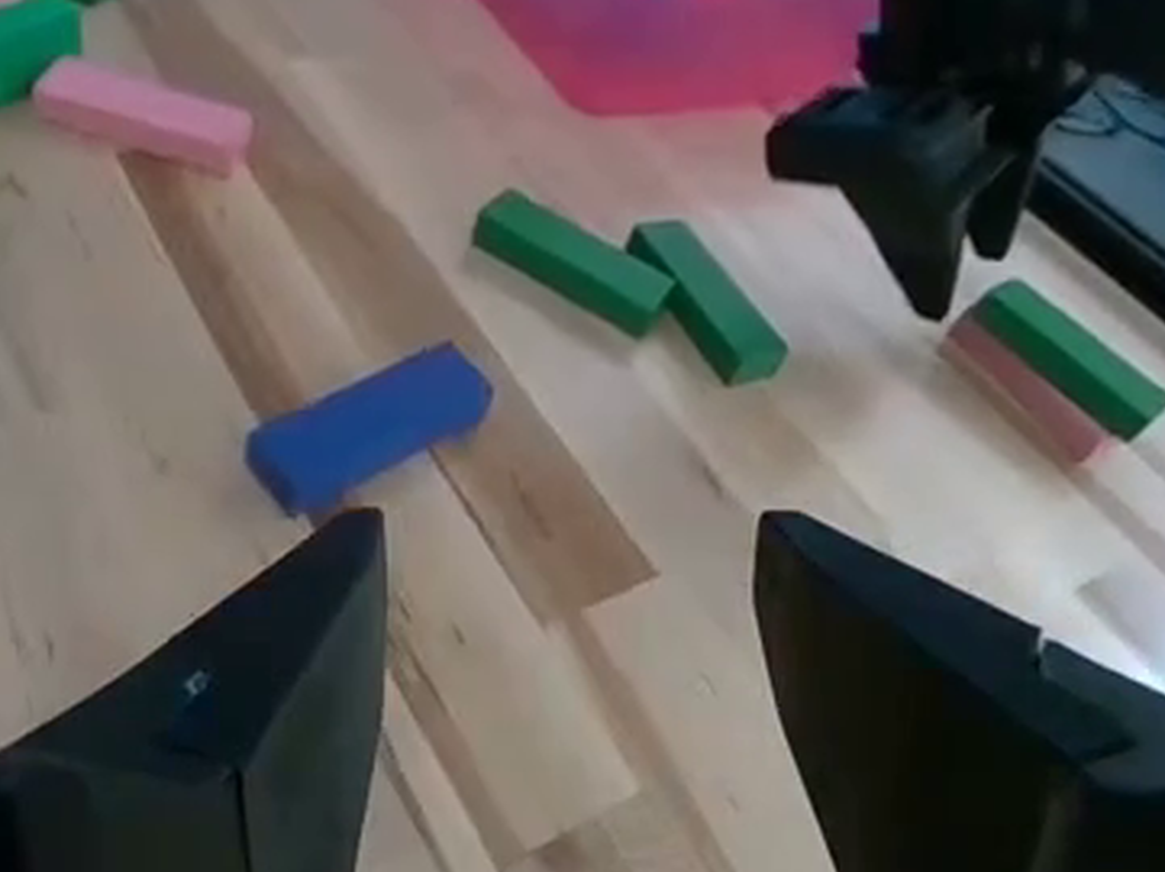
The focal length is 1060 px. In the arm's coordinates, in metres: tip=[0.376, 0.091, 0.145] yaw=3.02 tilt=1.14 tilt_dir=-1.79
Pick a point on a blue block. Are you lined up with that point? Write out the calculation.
Blue block: at (408, 405)
Spot straight below the gripper: below the image
Gap right in the image ≈ -0.010 m
Gap up in the image ≈ 0.149 m
Image right, in the arm's axes = (cos(yaw), sin(yaw)) = (cos(3.02), sin(3.02)) = (-0.993, 0.121)
Image up, in the arm's axes = (-sin(yaw), cos(yaw)) = (-0.121, -0.993)
Move = gap right × image right + gap up × image up = -0.010 × (-0.993, 0.121) + 0.149 × (-0.121, -0.993) = (-0.008, -0.149) m
Goal = tip + move = (0.376, 0.091) + (-0.008, -0.149) = (0.368, -0.058) m
Length of the move = √((-0.008)² + (-0.149)²) = 0.149 m
Lined up (within 0.02 m)? 0.149 ≥ 0.02, so no
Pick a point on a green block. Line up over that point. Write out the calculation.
Green block: at (524, 230)
Spot straight below the gripper: below the image
Gap right in the image ≈ 0.026 m
Gap up in the image ≈ 0.243 m
Image right, in the arm's axes = (cos(yaw), sin(yaw)) = (cos(3.02), sin(3.02)) = (-0.993, 0.121)
Image up, in the arm's axes = (-sin(yaw), cos(yaw)) = (-0.121, -0.993)
Move = gap right × image right + gap up × image up = 0.026 × (-0.993, 0.121) + 0.243 × (-0.121, -0.993) = (-0.055, -0.238) m
Goal = tip + move = (0.376, 0.091) + (-0.055, -0.238) = (0.321, -0.147) m
Length of the move = √((-0.055)² + (-0.238)²) = 0.244 m
Lined up to begin with (within 0.02 m)? 0.244 ≥ 0.02, so no
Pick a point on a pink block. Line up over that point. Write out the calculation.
Pink block: at (101, 101)
Spot straight below the gripper: below the image
Gap right in the image ≈ -0.131 m
Gap up in the image ≈ 0.271 m
Image right, in the arm's axes = (cos(yaw), sin(yaw)) = (cos(3.02), sin(3.02)) = (-0.993, 0.121)
Image up, in the arm's axes = (-sin(yaw), cos(yaw)) = (-0.121, -0.993)
Move = gap right × image right + gap up × image up = -0.131 × (-0.993, 0.121) + 0.271 × (-0.121, -0.993) = (0.097, -0.285) m
Goal = tip + move = (0.376, 0.091) + (0.097, -0.285) = (0.473, -0.194) m
Length of the move = √(0.097² + (-0.285)²) = 0.301 m
Lined up to begin with (within 0.02 m)? 0.301 ≥ 0.02, so no
